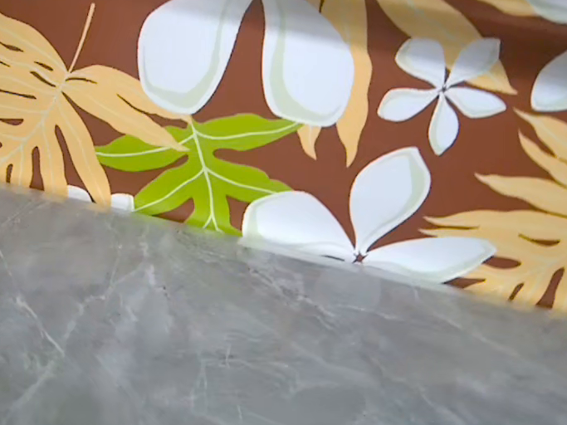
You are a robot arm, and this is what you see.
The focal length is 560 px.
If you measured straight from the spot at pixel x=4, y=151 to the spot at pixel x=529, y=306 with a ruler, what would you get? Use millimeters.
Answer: 516 millimeters
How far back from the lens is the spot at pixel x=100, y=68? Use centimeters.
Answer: 47.1 centimeters
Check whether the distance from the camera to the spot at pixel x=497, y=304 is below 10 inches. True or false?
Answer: false
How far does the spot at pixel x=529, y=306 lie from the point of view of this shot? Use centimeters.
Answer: 59.9 centimeters
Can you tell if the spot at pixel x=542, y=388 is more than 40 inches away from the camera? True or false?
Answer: false
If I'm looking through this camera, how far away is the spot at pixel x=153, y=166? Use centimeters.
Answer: 52.4 centimeters
